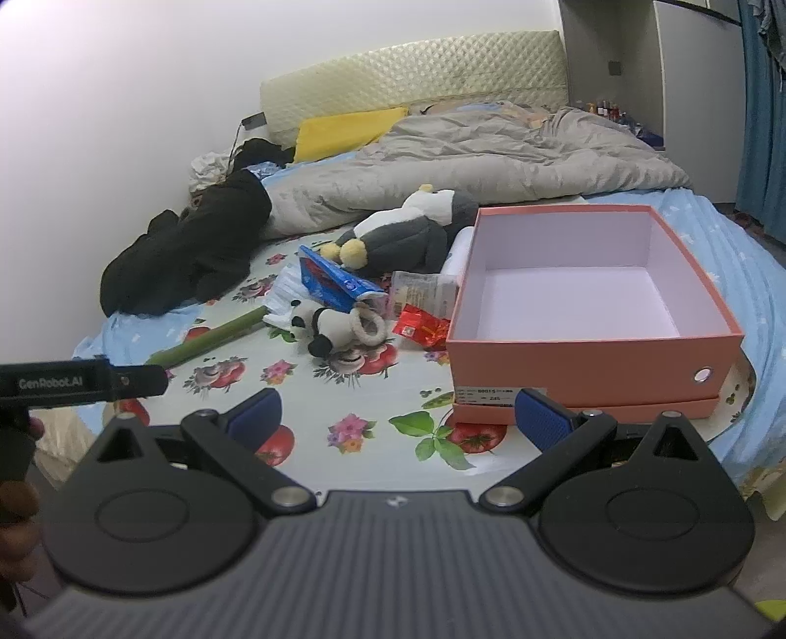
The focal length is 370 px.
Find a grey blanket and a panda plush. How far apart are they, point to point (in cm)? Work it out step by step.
Grey blanket: pixel (500, 158), depth ≈ 85.5 cm
Panda plush: pixel (331, 331), depth ≈ 52.5 cm
Offset in the image plane ≈ 54.9 cm
Depth offset = 85.5 − 52.5 = 33.0 cm
Total distance = √(offset in the image plane² + depth offset²) = √(54.9² + 33.0²) = 64.1 cm
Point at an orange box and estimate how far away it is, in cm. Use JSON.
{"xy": [588, 304], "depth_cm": 50.6}
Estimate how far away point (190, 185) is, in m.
1.884
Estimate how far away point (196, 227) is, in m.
0.774
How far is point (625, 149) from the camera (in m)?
0.904
